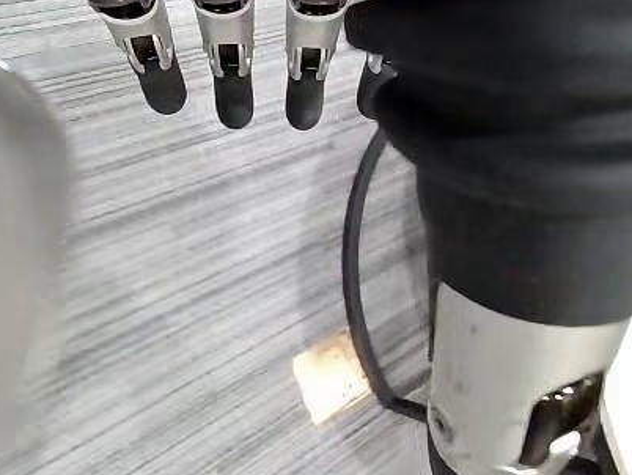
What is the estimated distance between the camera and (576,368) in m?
0.076

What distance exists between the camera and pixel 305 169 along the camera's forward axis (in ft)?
2.246

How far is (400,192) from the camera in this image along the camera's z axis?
2.515 ft

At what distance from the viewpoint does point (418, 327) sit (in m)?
0.785

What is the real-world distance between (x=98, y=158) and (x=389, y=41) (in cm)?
55.6

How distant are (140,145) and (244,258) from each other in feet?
0.646

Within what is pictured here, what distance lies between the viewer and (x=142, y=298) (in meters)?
0.569

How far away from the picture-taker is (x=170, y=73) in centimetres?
16.1

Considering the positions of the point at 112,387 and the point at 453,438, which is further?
the point at 112,387

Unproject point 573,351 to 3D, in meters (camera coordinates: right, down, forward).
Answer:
(0.038, 0.017, 0.074)

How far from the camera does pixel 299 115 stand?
0.637 feet

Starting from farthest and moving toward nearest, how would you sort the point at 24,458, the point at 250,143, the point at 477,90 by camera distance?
the point at 250,143, the point at 24,458, the point at 477,90

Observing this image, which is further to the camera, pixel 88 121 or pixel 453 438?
pixel 88 121

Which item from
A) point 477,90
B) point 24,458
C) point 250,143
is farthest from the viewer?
point 250,143

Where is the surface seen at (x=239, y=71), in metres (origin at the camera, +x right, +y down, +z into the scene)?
(-0.028, -0.060, 0.171)

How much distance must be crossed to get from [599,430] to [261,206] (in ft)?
1.448

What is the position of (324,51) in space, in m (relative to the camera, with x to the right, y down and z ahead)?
(0.003, -0.062, 0.159)

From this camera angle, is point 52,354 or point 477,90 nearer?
point 477,90

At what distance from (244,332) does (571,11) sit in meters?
0.619

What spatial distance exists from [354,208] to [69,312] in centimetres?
40.9

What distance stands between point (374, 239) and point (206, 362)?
0.313 metres

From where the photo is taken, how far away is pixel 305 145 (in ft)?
2.248

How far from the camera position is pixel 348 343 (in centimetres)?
71.9
